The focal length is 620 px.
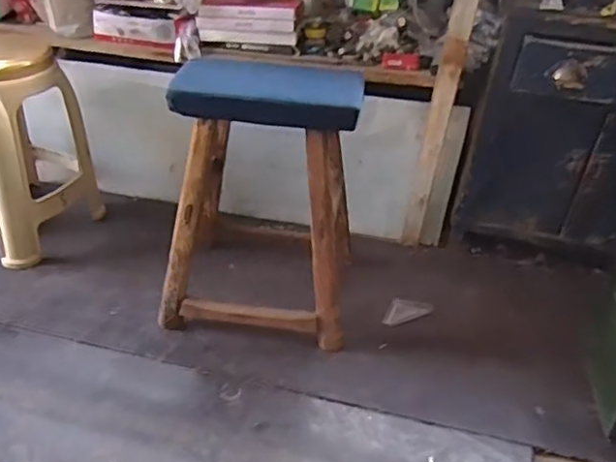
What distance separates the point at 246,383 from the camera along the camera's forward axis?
1083mm

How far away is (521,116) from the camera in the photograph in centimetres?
132.9

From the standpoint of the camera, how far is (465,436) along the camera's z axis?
105.0cm

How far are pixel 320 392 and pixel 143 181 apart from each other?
0.72 meters

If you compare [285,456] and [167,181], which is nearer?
[285,456]

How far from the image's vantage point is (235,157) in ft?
4.68

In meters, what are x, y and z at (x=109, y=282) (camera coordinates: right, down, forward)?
(-0.419, 0.108, 1.268)

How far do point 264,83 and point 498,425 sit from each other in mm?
701

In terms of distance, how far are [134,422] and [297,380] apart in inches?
11.97

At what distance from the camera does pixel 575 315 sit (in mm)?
1258

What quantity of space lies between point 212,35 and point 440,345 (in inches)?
31.59

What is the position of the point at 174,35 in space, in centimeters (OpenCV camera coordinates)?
(-28.7, -41.3, 133.8)

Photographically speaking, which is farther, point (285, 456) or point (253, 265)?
point (253, 265)

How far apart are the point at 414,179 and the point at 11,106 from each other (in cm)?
84.5

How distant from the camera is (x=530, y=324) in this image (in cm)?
124.7

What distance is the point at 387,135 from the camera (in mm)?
1409

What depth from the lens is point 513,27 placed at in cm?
125.2

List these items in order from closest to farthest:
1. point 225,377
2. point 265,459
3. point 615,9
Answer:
point 265,459, point 225,377, point 615,9

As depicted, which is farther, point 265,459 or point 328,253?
point 328,253

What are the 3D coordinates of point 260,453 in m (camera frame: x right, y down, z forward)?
(-0.077, 0.356, 0.962)

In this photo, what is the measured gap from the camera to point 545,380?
1.16 metres

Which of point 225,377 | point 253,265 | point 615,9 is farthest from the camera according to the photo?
point 253,265

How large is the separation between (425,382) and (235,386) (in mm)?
349
